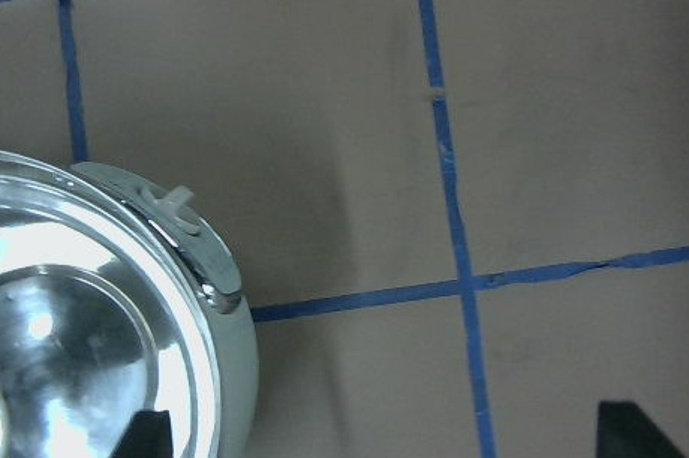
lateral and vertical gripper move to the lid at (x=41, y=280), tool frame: left: 184 mm, down: 31 mm
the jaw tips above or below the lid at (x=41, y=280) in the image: below
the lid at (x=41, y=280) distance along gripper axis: 251 mm
